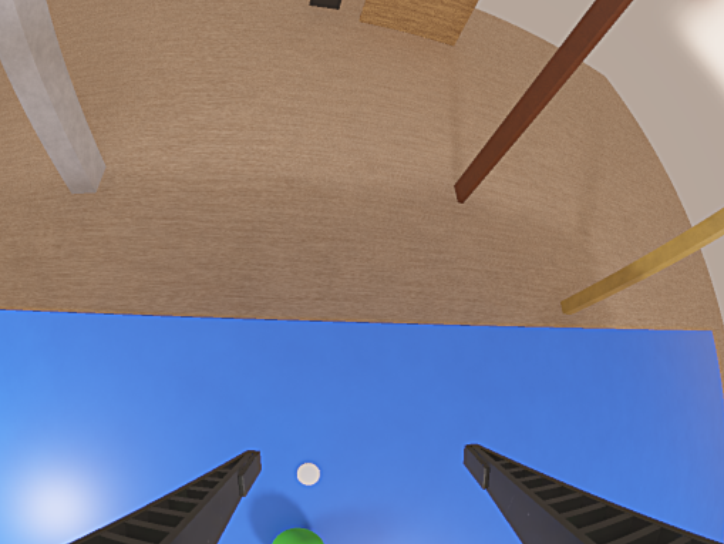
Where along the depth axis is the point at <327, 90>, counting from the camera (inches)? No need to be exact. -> Looks like 75 in.
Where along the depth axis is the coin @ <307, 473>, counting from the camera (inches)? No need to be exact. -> Looks like 13 in.
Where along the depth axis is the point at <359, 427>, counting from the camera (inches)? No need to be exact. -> Looks like 14 in.
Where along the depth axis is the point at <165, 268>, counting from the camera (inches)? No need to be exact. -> Looks like 48 in.
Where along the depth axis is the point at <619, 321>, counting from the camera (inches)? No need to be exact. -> Looks like 71 in.
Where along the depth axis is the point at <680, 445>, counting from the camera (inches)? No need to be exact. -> Looks like 19 in.
